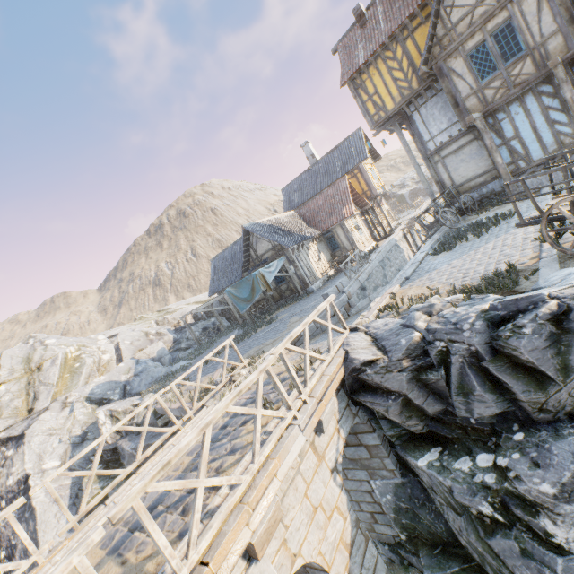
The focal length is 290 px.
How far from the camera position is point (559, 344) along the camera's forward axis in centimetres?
444

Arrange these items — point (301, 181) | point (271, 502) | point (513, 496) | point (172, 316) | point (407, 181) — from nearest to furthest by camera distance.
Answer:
1. point (271, 502)
2. point (513, 496)
3. point (301, 181)
4. point (172, 316)
5. point (407, 181)

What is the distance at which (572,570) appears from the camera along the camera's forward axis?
14.2 feet

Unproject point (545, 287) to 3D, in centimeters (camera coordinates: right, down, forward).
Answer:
(445, 1, 494)

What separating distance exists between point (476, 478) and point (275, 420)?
13.0 ft

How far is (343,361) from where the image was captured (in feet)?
21.8

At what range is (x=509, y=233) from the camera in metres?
8.93

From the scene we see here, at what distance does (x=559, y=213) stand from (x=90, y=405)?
22751 mm

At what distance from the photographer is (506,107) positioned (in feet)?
39.2

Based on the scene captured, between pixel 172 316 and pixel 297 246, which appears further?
pixel 172 316

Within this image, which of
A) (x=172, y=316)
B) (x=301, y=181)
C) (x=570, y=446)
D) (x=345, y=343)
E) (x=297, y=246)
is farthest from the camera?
(x=172, y=316)

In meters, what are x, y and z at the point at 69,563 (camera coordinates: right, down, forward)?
(-1.87, 2.37, 2.46)

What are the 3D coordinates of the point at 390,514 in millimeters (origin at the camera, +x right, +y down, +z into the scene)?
(2723, 5975, 7543)

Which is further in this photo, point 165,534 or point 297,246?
point 297,246

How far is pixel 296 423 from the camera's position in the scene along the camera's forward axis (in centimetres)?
495

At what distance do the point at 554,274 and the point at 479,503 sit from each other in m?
4.33

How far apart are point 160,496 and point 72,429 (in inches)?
604

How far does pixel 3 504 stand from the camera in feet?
45.2

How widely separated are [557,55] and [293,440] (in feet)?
51.2

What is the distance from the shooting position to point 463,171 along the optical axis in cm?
1559

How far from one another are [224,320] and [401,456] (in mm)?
23406

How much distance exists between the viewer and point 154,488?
3125mm

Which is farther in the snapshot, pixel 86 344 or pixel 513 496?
pixel 86 344
